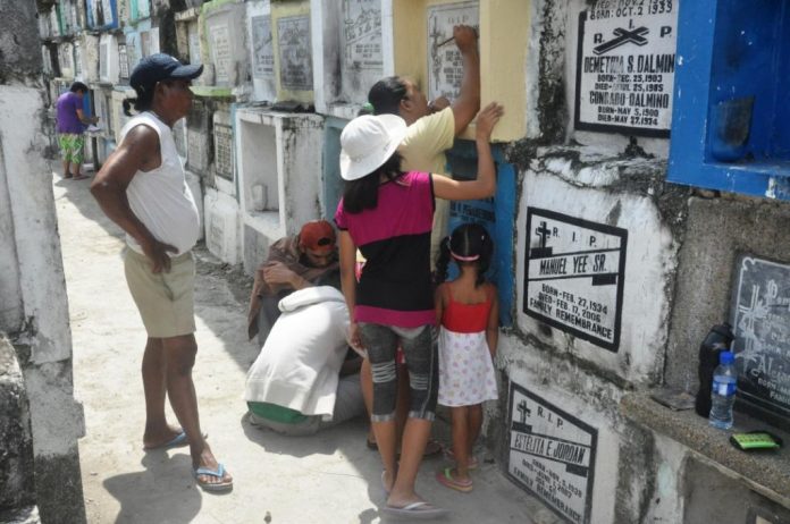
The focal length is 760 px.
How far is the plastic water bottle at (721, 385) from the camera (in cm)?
227.9
